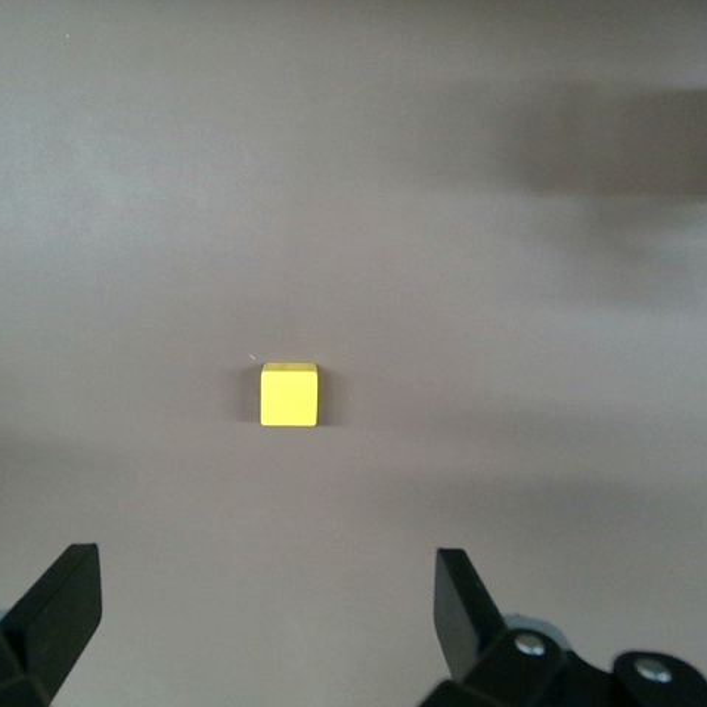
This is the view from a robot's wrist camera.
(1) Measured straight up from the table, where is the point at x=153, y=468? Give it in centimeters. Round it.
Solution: 0 cm
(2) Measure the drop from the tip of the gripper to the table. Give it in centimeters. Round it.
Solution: 39 cm
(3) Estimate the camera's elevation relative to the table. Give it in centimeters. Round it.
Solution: 54 cm
